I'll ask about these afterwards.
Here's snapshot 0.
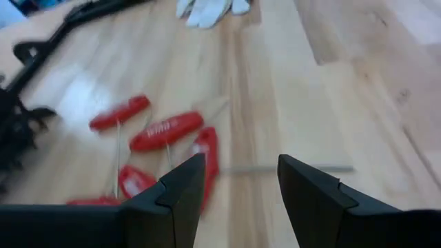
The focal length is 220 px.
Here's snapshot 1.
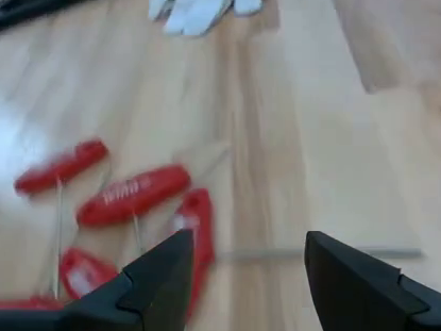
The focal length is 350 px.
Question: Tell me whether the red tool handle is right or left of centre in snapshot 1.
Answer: left

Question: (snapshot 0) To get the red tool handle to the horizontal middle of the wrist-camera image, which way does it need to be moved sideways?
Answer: right

